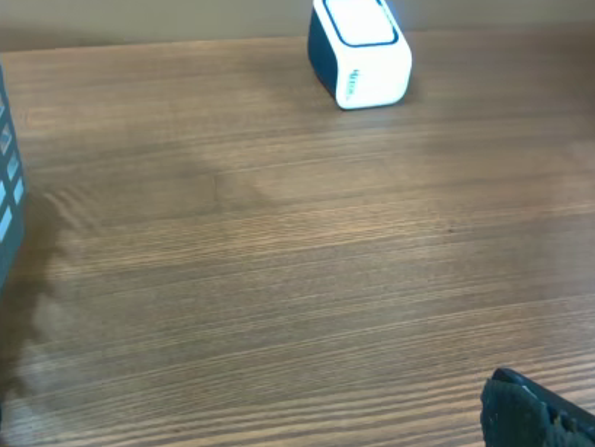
<question>Tell me the distance from the viewpoint to the point at [472, 108]. Tell me briefly.</question>
<answer>573 mm.</answer>
<question>Give me the range from the camera to the point at [122, 86]. Answer in a sentence.</question>
<answer>The camera is 523 mm from the point at [122, 86].</answer>
<question>How far does the point at [493, 38] lie from the point of view of this shot? Answer in a sentence.</question>
<answer>That's 720 mm.</answer>
<question>The point at [294, 29] vs the point at [53, 297]: how much deeper into the scene is the first? Tell me briefly.</question>
<answer>Around 341 mm deeper.</answer>
